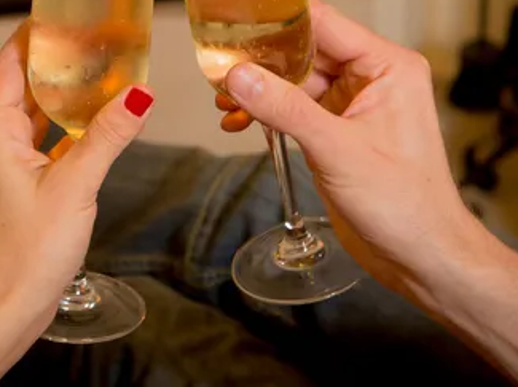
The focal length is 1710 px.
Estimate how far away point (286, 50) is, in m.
0.71
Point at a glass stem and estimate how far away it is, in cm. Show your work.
Location: (295, 226)
Endpoints: (271, 128), (303, 268)
Size in pixels = sqrt((303 - 271)**2 + (268 - 128)**2) = 144 px
Real size ~ 6.7 cm
Distance = focal length * real size / size in pixels = 1710 * 6.7 / 144 = 79.6 cm
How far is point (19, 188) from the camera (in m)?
0.68
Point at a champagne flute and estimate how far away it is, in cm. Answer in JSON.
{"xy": [94, 27], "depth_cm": 69.2}
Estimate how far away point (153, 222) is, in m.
0.85
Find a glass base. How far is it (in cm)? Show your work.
Location: (300, 277)
Endpoints: (233, 271), (359, 266)
Size in pixels = sqrt((359 - 233)**2 + (271 - 266)**2) = 126 px
Real size ~ 5.8 cm
Distance = focal length * real size / size in pixels = 1710 * 5.8 / 126 = 78.7 cm
